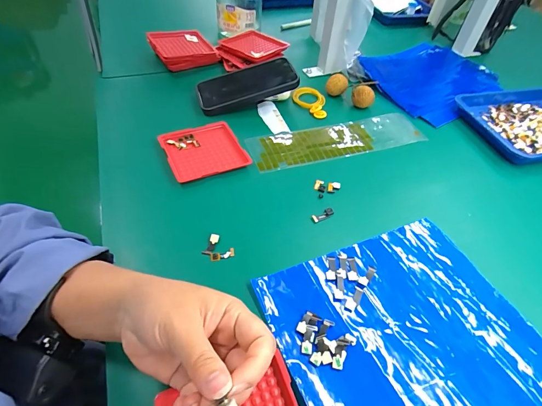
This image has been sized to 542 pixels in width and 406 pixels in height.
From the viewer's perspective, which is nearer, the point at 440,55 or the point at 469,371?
the point at 469,371

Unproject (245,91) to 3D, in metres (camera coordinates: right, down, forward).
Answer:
(-0.039, -0.171, 0.483)

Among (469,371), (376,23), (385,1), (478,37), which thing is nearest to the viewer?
(469,371)

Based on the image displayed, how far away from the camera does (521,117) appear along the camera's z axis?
52.4cm

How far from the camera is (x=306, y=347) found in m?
0.273

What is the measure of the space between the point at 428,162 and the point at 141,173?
39.7cm

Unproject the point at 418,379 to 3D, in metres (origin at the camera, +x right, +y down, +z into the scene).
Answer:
(0.123, 0.148, 0.263)

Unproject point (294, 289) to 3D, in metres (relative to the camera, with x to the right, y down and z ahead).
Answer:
(0.023, 0.085, 0.312)

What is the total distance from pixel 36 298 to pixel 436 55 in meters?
0.801

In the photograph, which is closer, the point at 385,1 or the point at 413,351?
the point at 413,351

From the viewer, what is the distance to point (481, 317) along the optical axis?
30.2 cm

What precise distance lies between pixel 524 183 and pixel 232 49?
1.711 ft

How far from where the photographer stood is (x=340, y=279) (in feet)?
1.049

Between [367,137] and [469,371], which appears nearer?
[469,371]

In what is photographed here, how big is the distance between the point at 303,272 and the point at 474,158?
0.335m

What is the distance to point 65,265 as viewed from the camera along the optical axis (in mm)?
243

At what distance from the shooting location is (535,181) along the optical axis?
1.463ft

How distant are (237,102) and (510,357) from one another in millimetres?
441

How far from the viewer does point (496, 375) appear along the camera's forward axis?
27.0 cm

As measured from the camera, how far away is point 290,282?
12.48 inches

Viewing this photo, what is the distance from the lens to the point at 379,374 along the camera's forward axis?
0.875ft

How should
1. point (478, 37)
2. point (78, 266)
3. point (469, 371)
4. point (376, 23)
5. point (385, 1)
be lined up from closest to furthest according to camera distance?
point (78, 266), point (469, 371), point (478, 37), point (376, 23), point (385, 1)

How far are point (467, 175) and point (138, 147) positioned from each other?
460 mm
